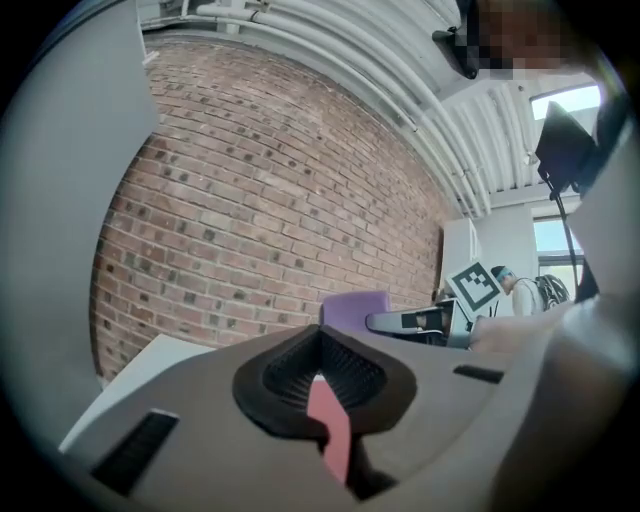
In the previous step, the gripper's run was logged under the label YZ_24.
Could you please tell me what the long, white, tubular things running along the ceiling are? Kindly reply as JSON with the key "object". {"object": "pipes"}
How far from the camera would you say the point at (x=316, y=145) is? Looks like 0.675m.
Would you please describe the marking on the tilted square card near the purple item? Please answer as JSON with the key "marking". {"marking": "dark square with a blocky black-and-white pattern, like a fiducial marker"}
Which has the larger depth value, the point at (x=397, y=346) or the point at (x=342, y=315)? That's the point at (x=342, y=315).
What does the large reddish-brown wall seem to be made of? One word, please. Brick
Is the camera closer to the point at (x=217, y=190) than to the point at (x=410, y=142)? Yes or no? yes
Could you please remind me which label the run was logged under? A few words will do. Label YZ_24
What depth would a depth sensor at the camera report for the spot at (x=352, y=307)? Maybe 0.238m.
